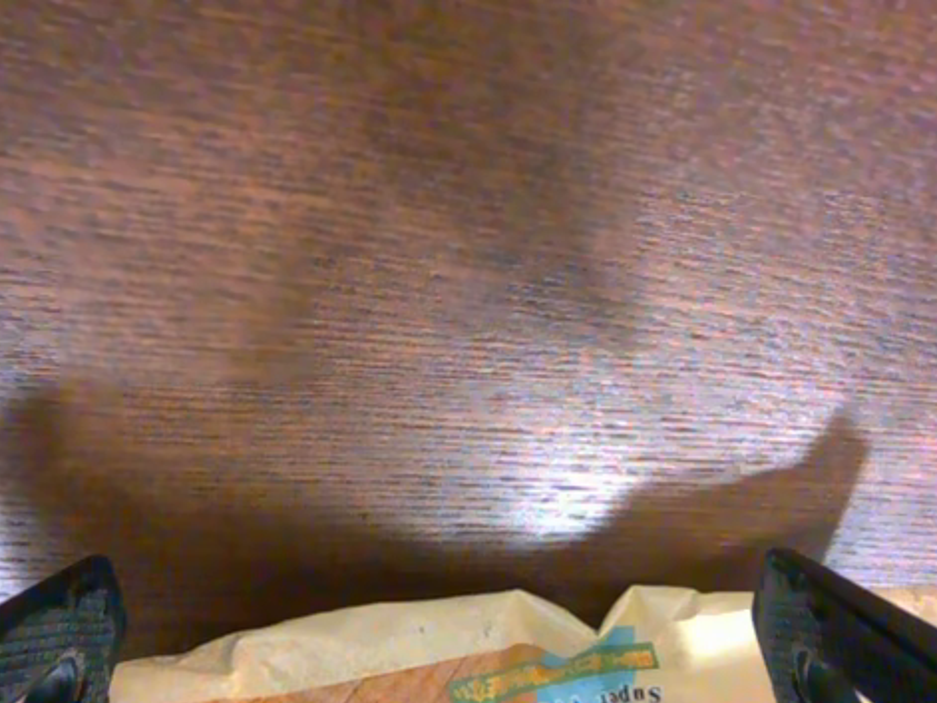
How far is the cream snack bag at x=462, y=668 from the end of the gripper fingers? Tell me briefly.
I estimate 3.1 cm.
